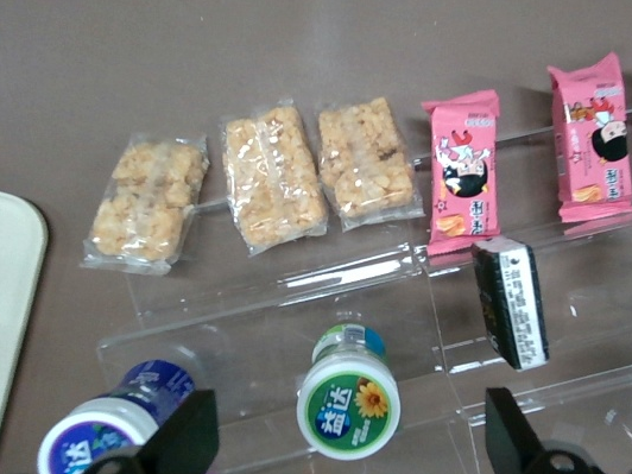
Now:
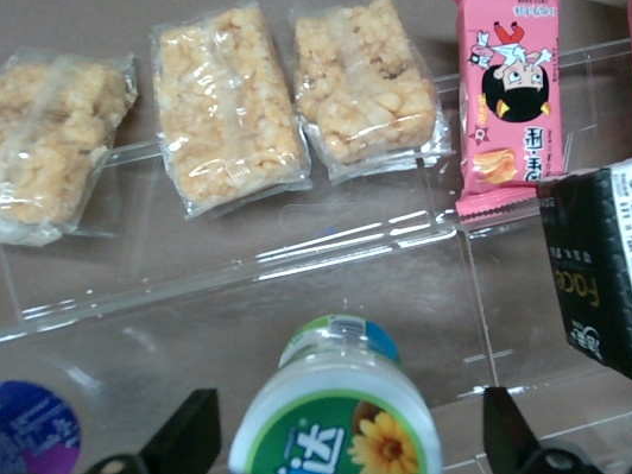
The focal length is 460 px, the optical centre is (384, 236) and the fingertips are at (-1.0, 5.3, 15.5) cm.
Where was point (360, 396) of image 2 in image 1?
[360, 375]
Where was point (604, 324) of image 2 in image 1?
[498, 335]
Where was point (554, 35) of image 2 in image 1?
[492, 138]
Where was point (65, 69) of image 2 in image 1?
[165, 151]
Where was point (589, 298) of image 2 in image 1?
[492, 320]
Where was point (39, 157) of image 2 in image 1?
[157, 218]
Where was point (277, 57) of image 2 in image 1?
[306, 142]
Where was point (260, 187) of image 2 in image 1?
[297, 236]
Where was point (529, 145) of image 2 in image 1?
[473, 212]
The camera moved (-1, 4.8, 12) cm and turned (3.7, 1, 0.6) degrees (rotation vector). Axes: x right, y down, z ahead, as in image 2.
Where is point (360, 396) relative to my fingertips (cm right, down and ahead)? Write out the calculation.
In image 1: (360, 375)
Lens distortion: small, but the parallax is too slight for a reliable depth
Depth ≈ 11.5 cm
Right of the camera = (x − centre x) × depth ÷ focal length = (360 − 384) × 11.5 ÷ 460 = -0.6 cm
Down from the camera = (y − centre y) × depth ÷ focal length = (396 − 236) × 11.5 ÷ 460 = 4.0 cm
Offset = (right, down, depth) − fingertips = (-0.6, 4.0, 11.5) − (-1.0, 5.3, 15.5) = (0.4, -1.3, -4.0) cm
Is that point where the fingertips would close? maybe
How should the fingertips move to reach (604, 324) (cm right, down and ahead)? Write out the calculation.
In image 1: (498, 335)
Lens distortion: small
With the camera's turn undone = (498, 335) rotated by (-3.7, -1, -0.6) degrees = (492, 365)
Parallax in x = 492 − 604 = -112 px
Pixels from centre = 492 − 384 = 108 px
Depth = (focal length × move right − pixels from centre × move ahead) ÷ parallax = (460 × (-1) − 108 × 12) ÷ (-112) = (-460 − 1296) ÷ (-112) = -1756 ÷ (-112) = 15.7 cm
Right of the camera = (x − centre x) × depth ÷ focal length = (604 − 384) × 15.7 ÷ 460 = 7.5 cm
Down from the camera = (y − centre y) × depth ÷ focal length = (324 − 236) × 15.7 ÷ 460 = 3.0 cm
Offset = (right, down, depth) − fingertips = (7.5, 3.0, 15.7) − (-1.0, 5.3, 15.5) = (8.5, -2.3, 0.2) cm
Is that point where the fingertips would close? no
